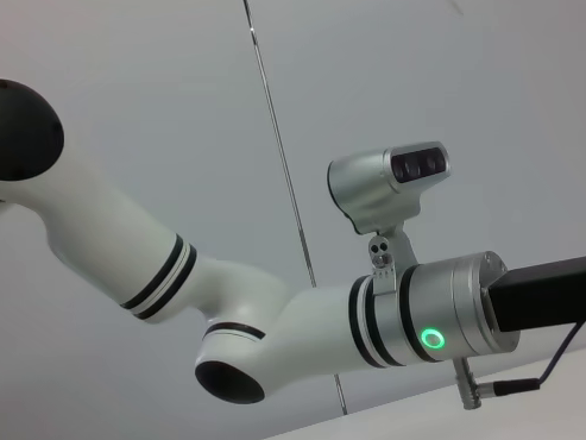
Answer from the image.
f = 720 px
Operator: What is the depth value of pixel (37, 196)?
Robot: 45.2 centimeters
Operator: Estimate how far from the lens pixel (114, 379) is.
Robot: 81.1 centimeters
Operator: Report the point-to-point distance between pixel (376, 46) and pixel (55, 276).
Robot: 44.3 centimeters
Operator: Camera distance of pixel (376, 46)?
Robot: 82.0 centimeters
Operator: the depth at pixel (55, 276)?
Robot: 80.6 centimeters
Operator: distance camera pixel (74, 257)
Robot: 47.3 centimeters
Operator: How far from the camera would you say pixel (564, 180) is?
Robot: 83.7 centimeters
